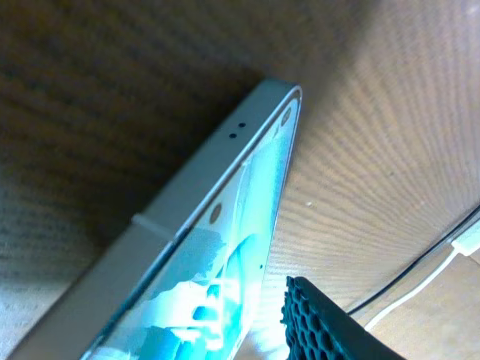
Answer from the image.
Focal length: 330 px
the small rectangular smartphone sideways correction	Right: 1 millimetre
wrist-cam vertical offset from the gripper axis to the small rectangular smartphone	Up: 38 millimetres
